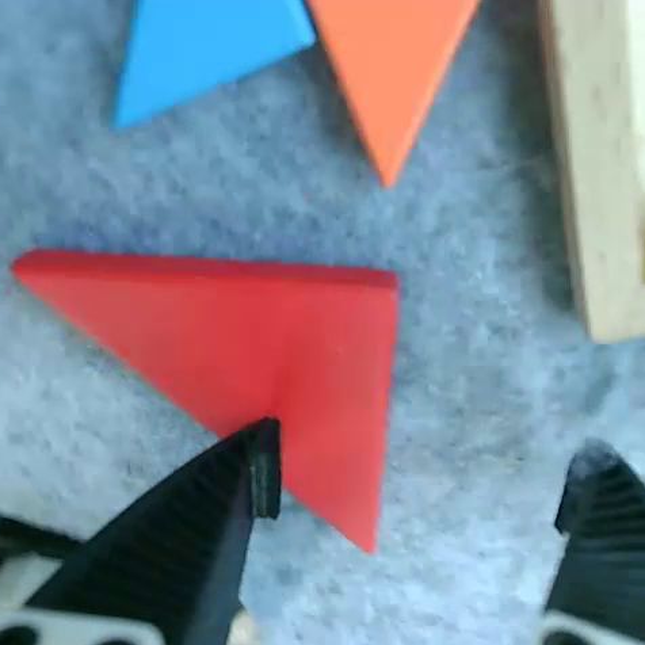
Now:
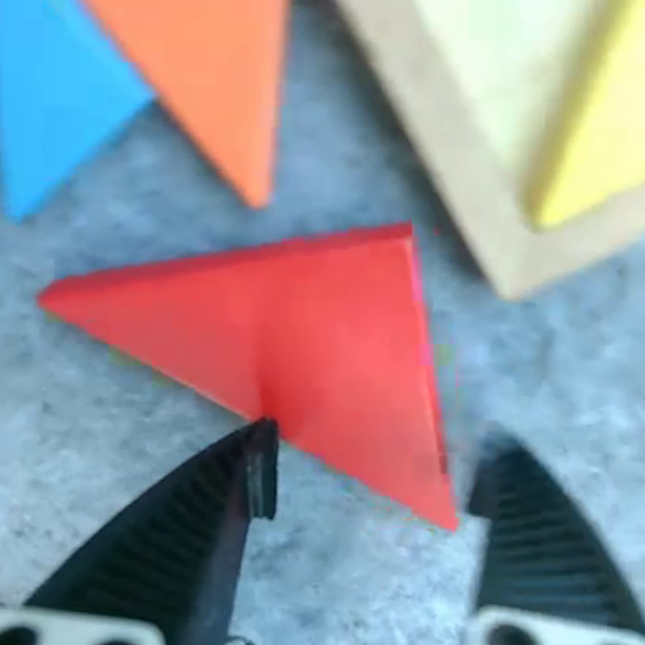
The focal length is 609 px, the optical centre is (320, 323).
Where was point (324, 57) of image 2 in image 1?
[497, 52]
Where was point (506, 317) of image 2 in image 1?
[574, 350]
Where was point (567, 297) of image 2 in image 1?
[638, 346]
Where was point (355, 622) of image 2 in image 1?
[330, 589]
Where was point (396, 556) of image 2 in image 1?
[385, 540]
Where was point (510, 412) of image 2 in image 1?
[543, 437]
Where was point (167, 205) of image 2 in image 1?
[280, 157]
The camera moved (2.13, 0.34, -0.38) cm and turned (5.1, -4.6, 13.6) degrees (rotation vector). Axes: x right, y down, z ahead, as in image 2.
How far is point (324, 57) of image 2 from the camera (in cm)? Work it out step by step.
In image 1: (497, 52)
Lens distortion: small
Without the rotation = (497, 52) rotated by (-5.1, 4.6, -13.6) degrees = (481, 70)
Disparity in x = 481 - 324 = 157 px
Pixels from centre = 481 - 320 = 161 px
Depth = (focal length * move right - pixels from centre * move ahead) / disparity = (609 * 2.13 - 161 * (-0.38)) / 157 = (1297.17 - (-61.18)) / 157 = 1358.35 / 157 = 8.7 cm
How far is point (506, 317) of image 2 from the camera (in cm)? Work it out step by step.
In image 1: (574, 350)
Lens distortion: small
Without the rotation = (574, 350) rotated by (-5.1, 4.6, -13.6) degrees = (640, 337)
Disparity in x = 640 - 506 = 134 px
Pixels from centre = 640 - 320 = 320 px
Depth = (focal length * move right - pixels from centre * move ahead) / disparity = (609 * 2.13 - 320 * (-0.38)) / 134 = (1297.17 - (-121.6)) / 134 = 1418.77 / 134 = 10.6 cm
